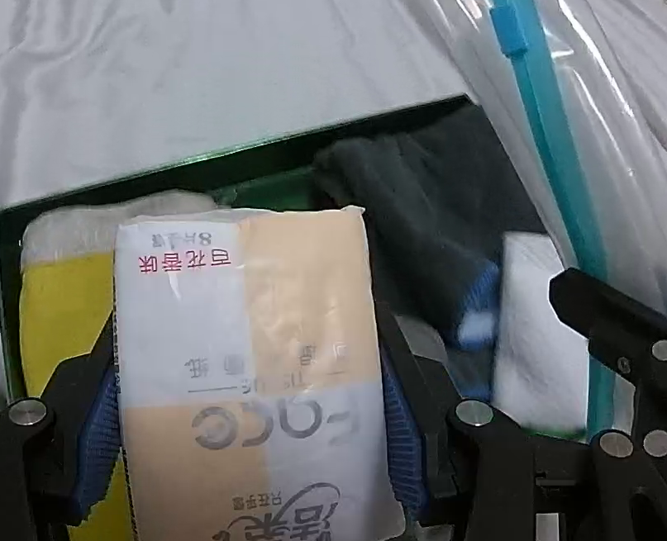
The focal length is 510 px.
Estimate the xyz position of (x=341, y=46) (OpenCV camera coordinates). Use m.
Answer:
(0.009, -0.156, 0.335)

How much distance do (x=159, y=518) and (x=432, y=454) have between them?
4.8 centimetres

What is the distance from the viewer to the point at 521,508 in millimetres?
62

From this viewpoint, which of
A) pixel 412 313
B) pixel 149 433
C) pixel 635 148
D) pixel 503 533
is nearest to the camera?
pixel 503 533

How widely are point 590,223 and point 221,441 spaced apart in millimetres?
104

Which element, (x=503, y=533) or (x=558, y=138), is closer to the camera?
(x=503, y=533)

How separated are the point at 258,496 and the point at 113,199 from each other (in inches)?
7.69

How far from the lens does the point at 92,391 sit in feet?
0.262

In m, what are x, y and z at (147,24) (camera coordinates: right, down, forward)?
(-0.129, -0.173, 0.314)

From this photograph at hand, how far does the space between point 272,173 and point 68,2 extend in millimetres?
228

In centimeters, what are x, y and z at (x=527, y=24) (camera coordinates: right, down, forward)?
(5.3, -6.1, 11.6)

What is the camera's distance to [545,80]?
0.116 m

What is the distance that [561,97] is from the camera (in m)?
0.116

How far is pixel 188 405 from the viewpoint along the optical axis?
0.267 ft

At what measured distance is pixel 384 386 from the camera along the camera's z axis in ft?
0.306

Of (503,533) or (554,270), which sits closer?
(503,533)

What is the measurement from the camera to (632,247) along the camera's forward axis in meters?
0.117

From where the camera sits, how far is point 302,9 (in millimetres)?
347

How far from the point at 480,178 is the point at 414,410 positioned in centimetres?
19.8

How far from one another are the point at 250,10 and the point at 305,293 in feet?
1.047

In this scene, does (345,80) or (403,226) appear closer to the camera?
(403,226)

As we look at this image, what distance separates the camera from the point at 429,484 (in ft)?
0.234

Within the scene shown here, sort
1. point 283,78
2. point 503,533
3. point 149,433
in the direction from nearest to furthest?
point 503,533, point 149,433, point 283,78
